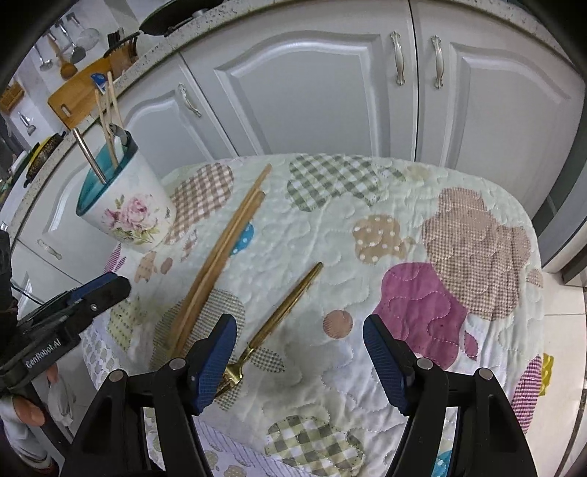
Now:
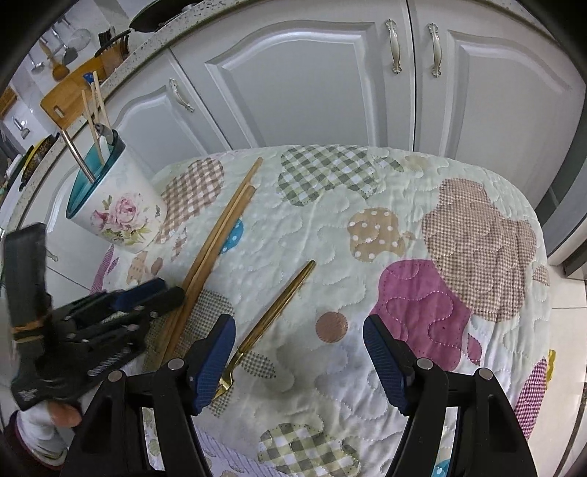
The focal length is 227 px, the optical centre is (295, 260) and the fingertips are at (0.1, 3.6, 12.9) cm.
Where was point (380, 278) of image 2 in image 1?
[383, 279]
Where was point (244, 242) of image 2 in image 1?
[254, 245]
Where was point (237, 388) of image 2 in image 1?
[246, 382]
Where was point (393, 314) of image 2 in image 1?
[395, 312]
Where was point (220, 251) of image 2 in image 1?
[230, 253]
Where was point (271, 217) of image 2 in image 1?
[280, 222]
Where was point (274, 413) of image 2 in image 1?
[282, 406]
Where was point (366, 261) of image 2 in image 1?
[370, 263]
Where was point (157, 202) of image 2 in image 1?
[168, 204]
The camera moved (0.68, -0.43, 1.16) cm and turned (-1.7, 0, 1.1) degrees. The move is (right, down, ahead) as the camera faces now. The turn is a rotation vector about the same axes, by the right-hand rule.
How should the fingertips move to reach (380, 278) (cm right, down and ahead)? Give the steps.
Match in image 1: (383, 279)
Lens distortion: small
Corrected for the turn = (383, 279) rotated by (1.7, 0, -1.1) degrees = (383, 271)
Disparity in y = 271 - 278 = -7 px, too small to triangulate
Depth: about 15.2 cm
Right of the camera: about 6.0 cm
Down from the camera: about 1.3 cm
Offset = (right, down, depth) - fingertips = (6.0, 1.3, 15.2) - (0.1, 3.6, 12.9) = (5.9, -2.3, 2.3) cm
Between the fingers? no
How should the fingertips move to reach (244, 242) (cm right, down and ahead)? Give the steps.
Match in image 1: (254, 245)
Lens distortion: small
Corrected for the turn = (254, 245) rotated by (1.7, 0, -1.1) degrees = (254, 239)
Disparity in x = 254 - 244 = 10 px
Pixels from centre = 254 - 295 = -41 px
Depth = (focal length * move right - pixels from centre * move ahead) / disparity = (227 * 0.68 - (-41) * 1.16) / 10 = (154.36 - (-47.56)) / 10 = 201.92 / 10 = 20.2 cm
Right of the camera: about -4.7 cm
Down from the camera: about -1.6 cm
Offset = (right, down, depth) - fingertips = (-4.7, -1.6, 20.2) - (0.1, 3.6, 12.9) = (-4.8, -5.2, 7.3) cm
Between the fingers? no
